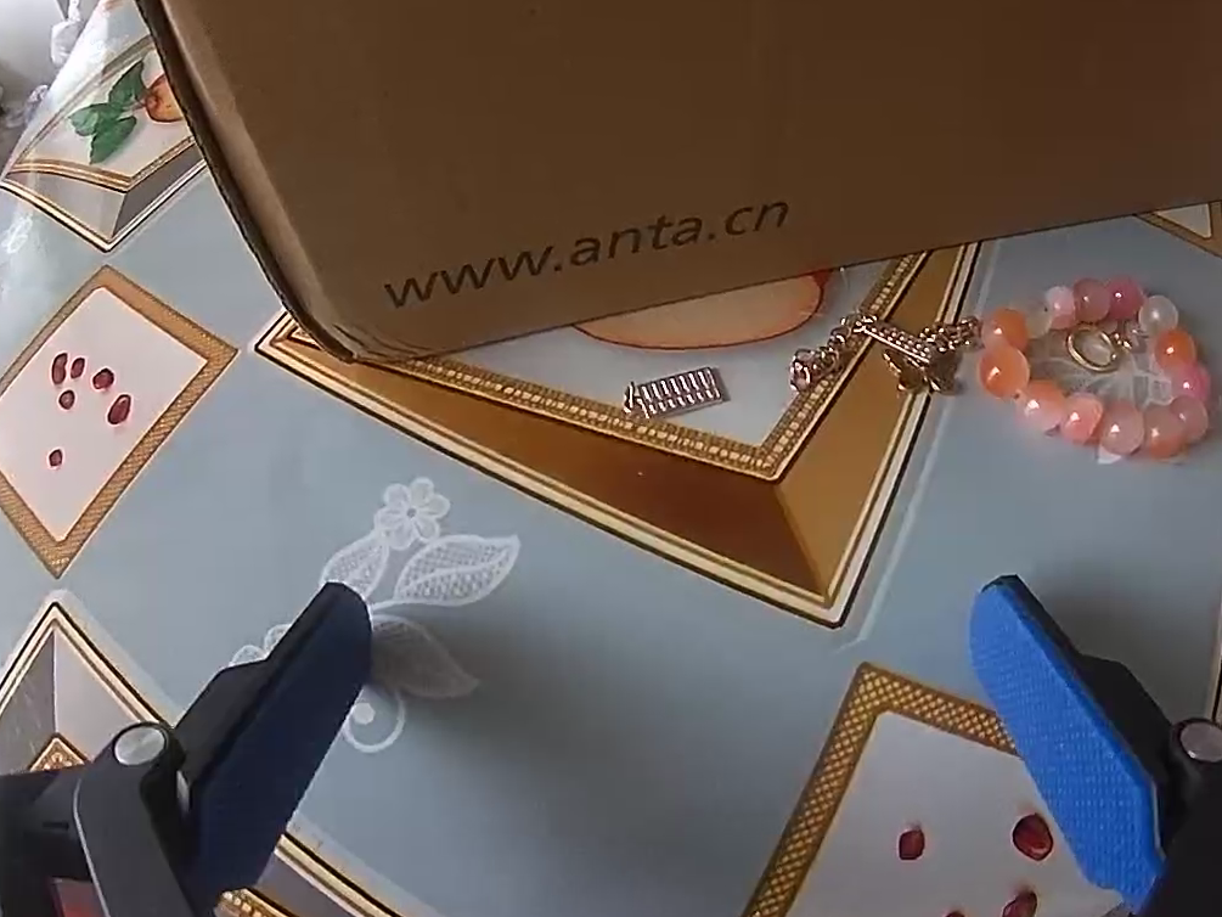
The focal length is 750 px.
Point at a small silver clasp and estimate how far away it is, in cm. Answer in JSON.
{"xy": [679, 393], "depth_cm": 14.1}
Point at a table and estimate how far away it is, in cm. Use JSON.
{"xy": [545, 585], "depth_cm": 12.0}
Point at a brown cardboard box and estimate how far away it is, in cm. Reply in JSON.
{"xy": [764, 38], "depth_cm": 10.5}
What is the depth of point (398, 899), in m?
0.088
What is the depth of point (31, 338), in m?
0.151
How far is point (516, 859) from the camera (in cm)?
9.4
